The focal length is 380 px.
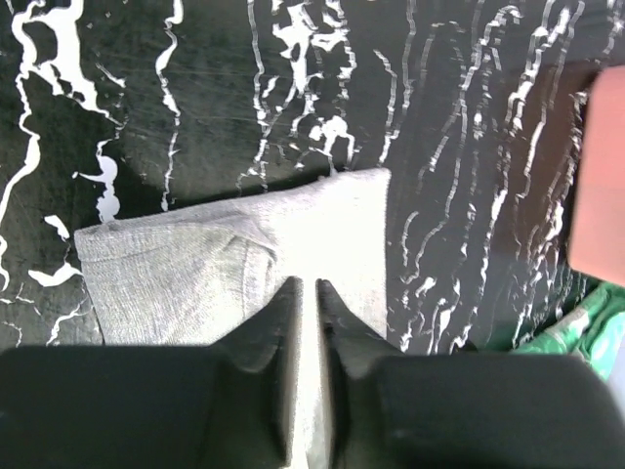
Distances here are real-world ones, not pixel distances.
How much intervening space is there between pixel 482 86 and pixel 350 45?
0.420ft

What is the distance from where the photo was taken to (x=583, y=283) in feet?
1.62

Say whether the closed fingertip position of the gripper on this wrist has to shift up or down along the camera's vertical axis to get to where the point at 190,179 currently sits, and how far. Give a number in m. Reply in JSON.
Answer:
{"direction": "up", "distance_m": 0.047}

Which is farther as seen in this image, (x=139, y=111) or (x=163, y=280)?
(x=163, y=280)

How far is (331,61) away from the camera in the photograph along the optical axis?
20.2cm

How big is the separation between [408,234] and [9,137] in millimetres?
227

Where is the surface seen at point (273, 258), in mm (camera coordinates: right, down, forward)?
(-22, 11, 206)

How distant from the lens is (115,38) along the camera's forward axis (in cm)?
14.6

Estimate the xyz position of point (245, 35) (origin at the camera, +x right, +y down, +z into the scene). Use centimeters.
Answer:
(-3.1, -9.3, 17.4)

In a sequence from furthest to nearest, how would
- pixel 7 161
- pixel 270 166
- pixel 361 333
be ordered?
pixel 270 166 → pixel 7 161 → pixel 361 333

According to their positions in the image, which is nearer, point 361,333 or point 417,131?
point 361,333

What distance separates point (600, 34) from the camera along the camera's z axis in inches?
14.09

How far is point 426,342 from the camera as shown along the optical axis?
0.32 m

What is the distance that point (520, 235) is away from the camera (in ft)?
1.21

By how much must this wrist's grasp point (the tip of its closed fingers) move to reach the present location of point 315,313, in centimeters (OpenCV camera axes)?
(0.3, 2.7, 8.5)

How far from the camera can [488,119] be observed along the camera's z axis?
29.3cm

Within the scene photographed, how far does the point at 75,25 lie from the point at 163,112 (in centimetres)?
4.1

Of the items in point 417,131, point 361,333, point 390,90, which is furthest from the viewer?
point 417,131

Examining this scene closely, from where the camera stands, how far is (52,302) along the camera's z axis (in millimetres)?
156

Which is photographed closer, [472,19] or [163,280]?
[163,280]

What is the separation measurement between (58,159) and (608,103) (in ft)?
1.47

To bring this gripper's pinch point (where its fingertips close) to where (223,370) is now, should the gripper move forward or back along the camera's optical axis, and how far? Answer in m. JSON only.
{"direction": "back", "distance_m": 0.107}

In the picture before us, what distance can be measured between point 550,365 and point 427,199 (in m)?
0.25

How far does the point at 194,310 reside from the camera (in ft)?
0.62

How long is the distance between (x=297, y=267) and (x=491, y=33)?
22.0 centimetres

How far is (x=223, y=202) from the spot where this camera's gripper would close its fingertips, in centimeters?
6.7

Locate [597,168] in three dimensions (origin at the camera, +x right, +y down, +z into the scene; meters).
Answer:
(0.288, -0.071, 0.383)
